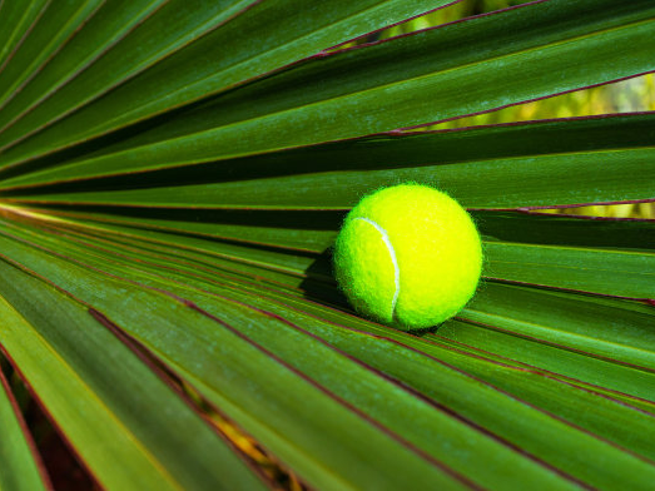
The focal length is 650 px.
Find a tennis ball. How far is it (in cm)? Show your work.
Position in the image: (408, 257)
Edge pixels: (335, 246), (480, 267)
Span in the image = √((480 - 335)² + (267 - 246)²) = 147 px
True span ≈ 6.7 cm
Distance from the camera = focal length · true span / span in the image = 650 · 6.7 / 147 = 29.6 cm
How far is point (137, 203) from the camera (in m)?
0.348
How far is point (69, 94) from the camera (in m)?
0.347
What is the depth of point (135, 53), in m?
0.330
